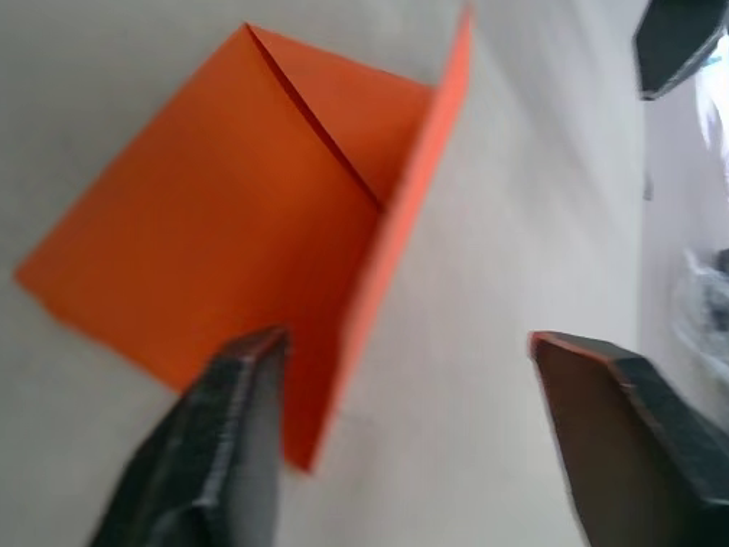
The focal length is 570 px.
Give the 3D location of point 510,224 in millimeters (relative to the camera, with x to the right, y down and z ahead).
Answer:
(50, -17, 192)

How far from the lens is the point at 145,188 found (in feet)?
0.329

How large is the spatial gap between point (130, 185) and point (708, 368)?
0.370 m

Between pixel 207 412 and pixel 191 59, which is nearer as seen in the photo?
pixel 207 412

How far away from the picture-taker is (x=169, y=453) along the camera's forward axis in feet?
0.219

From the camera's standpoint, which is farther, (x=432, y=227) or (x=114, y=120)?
(x=432, y=227)

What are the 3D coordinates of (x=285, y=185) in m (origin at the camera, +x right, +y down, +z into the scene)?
(-0.017, -0.019, 0.124)

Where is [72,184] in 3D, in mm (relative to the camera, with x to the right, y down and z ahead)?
(-47, -14, 91)

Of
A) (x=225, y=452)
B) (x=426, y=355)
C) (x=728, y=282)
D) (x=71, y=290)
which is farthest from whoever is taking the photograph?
(x=728, y=282)

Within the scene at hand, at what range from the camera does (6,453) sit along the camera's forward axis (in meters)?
0.078

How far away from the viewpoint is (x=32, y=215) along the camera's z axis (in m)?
0.086

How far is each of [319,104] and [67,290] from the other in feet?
0.240

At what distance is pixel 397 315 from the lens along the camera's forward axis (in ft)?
0.451

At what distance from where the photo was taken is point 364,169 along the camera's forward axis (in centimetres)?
14.2

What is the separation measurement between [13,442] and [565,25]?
0.944ft

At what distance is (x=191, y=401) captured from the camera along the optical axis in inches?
3.03

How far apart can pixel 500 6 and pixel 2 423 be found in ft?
0.712

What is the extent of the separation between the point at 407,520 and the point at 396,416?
0.023m

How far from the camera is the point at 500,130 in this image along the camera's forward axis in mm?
200

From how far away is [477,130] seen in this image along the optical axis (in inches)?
7.35

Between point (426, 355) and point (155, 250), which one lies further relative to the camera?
point (426, 355)

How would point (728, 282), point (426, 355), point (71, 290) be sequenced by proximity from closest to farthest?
point (71, 290) < point (426, 355) < point (728, 282)
